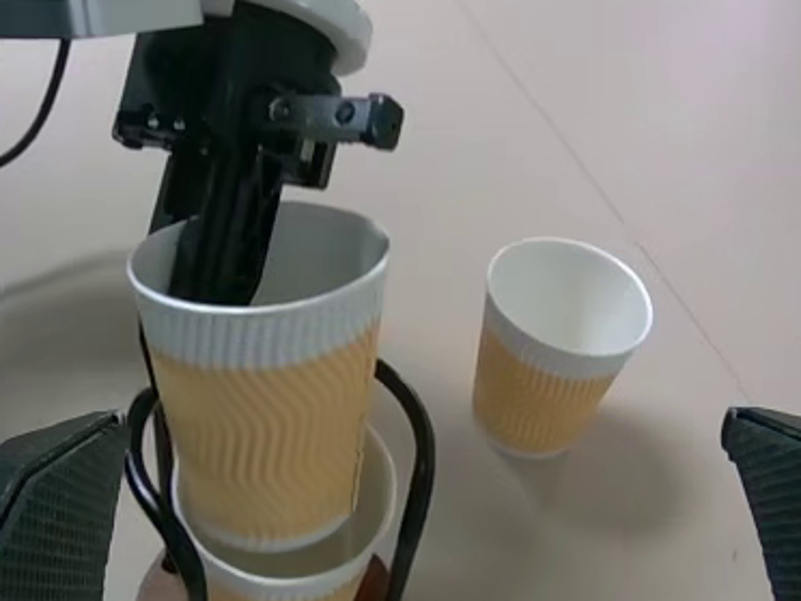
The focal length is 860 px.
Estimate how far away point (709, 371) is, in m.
0.451
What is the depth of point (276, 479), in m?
0.232
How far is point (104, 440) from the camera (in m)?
0.096
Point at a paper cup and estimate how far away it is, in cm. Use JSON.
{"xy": [567, 315], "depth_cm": 40.3}
